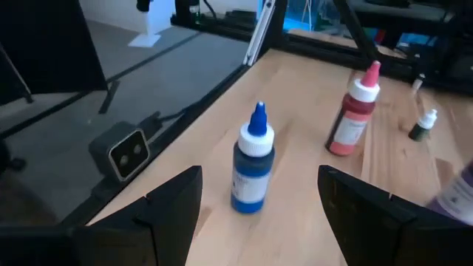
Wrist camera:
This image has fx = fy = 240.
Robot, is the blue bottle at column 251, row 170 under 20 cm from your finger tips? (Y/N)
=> Y
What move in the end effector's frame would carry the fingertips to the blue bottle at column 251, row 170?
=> left: 0.1 cm; down: 4.1 cm; forward: 7.7 cm
